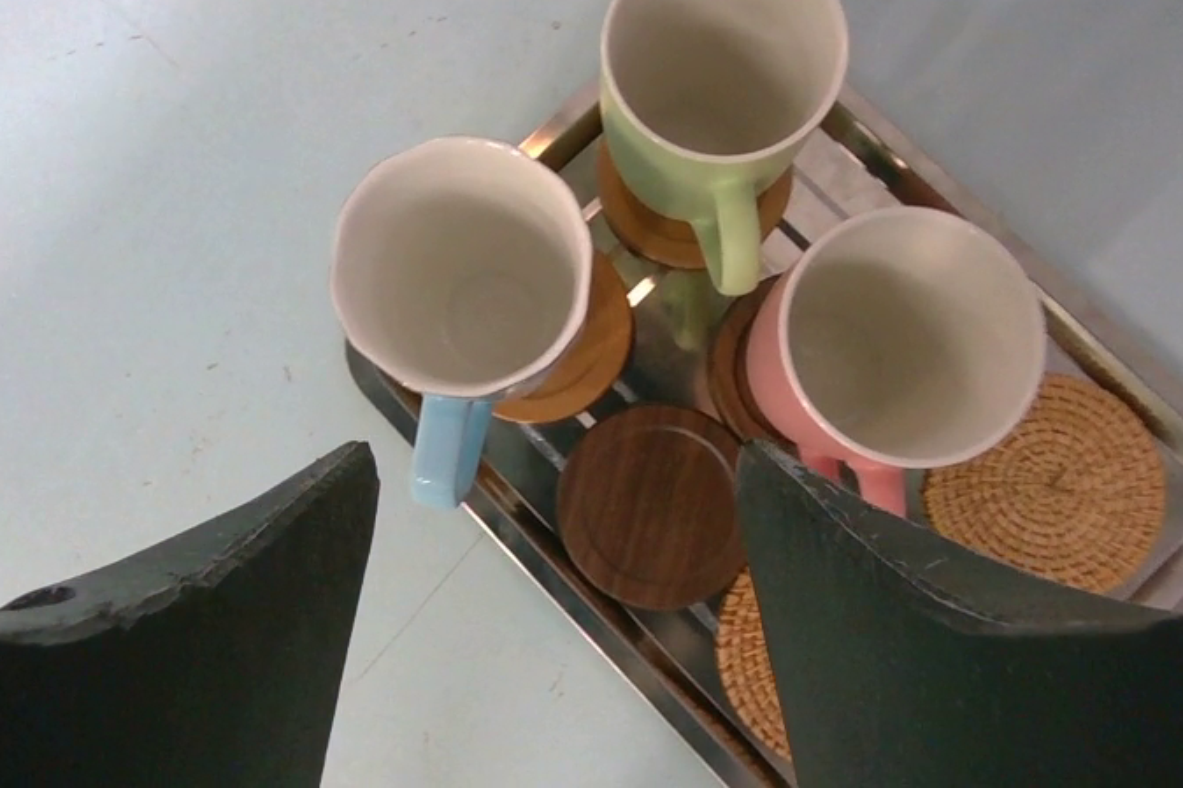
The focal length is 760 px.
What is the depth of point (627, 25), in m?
0.26
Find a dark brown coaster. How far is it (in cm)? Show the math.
Location: (646, 490)
Edge pixels: (644, 406), (654, 608)
Span in pixels = sqrt((654 - 644)^2 + (608 - 406)^2) = 202 px
Real span: about 8.8 cm
Depth = focal length * real span / span in pixels = 760 * 8.8 / 202 = 33.1 cm
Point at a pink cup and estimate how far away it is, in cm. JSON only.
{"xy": [899, 330], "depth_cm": 28.9}
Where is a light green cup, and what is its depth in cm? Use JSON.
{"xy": [724, 25], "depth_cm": 27.7}
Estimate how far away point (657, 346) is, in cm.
34.9
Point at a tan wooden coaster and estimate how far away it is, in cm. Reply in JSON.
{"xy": [1050, 506], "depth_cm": 32.2}
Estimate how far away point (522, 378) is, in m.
0.22
